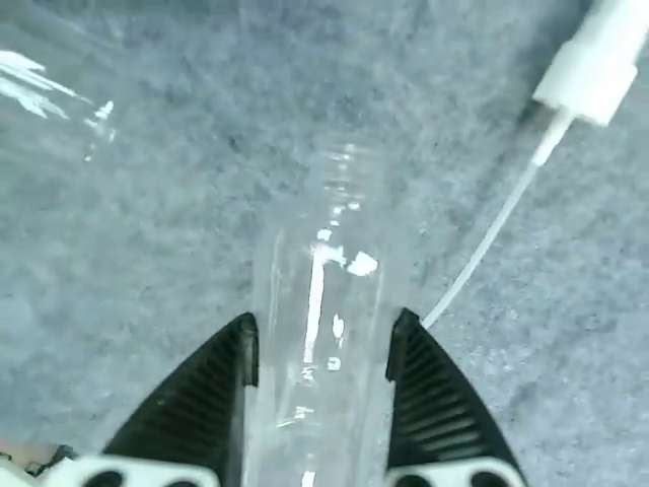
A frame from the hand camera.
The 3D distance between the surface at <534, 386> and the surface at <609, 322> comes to 4.0 centimeters.
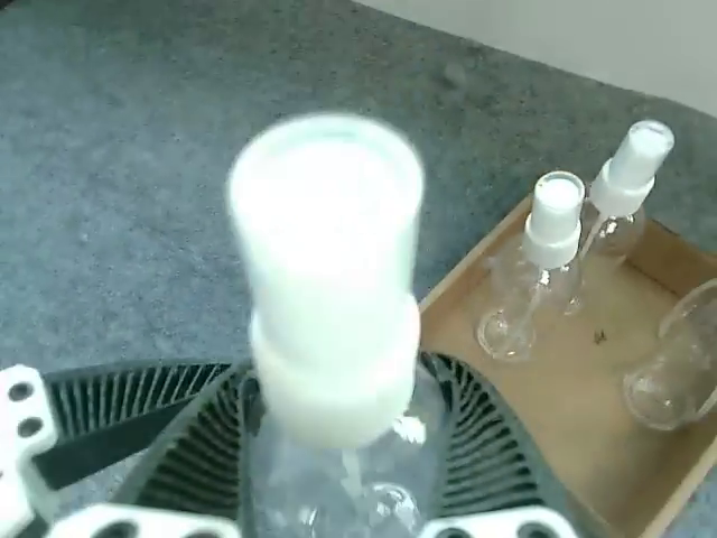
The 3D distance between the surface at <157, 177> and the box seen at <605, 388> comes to 35.1 centimeters.
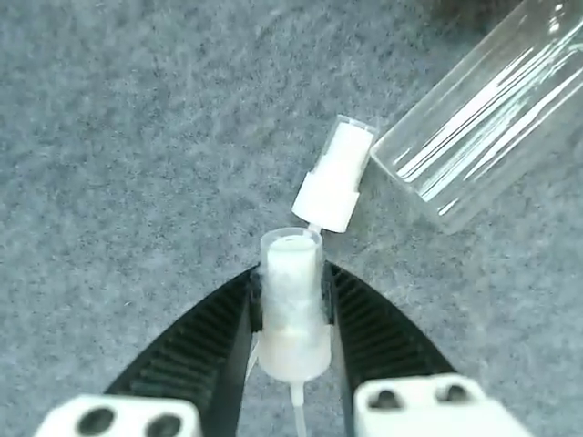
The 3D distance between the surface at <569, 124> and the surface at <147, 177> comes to 16.9 centimeters.
